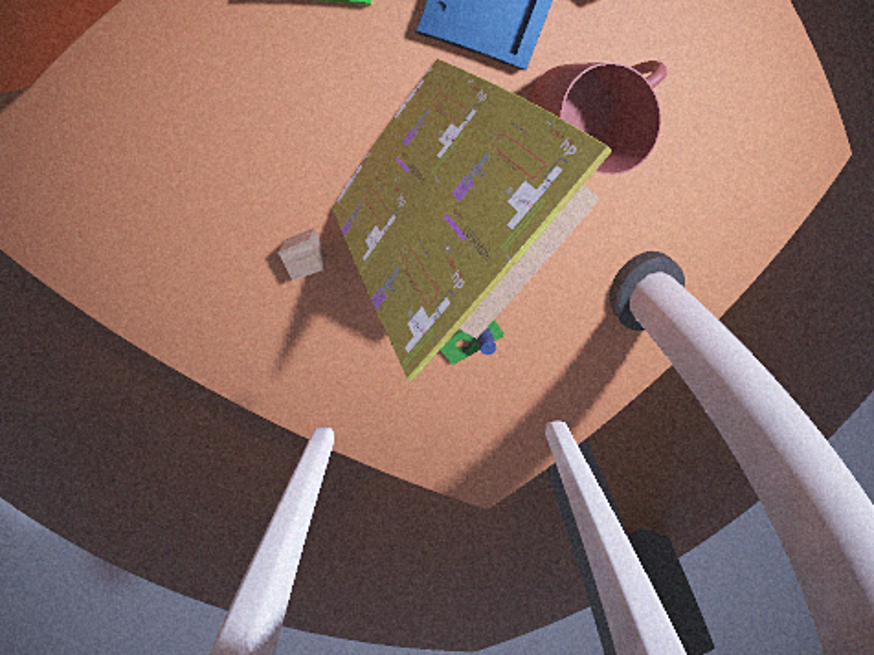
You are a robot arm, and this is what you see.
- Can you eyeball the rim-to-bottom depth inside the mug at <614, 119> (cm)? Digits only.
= 7.4
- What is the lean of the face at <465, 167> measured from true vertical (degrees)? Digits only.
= 22
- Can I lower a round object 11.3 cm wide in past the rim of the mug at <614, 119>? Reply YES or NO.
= NO
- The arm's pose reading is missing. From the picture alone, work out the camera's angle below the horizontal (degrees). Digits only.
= 56
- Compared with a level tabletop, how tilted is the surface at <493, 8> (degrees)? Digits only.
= 0
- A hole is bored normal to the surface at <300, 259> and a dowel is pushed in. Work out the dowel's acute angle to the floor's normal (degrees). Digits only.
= 0
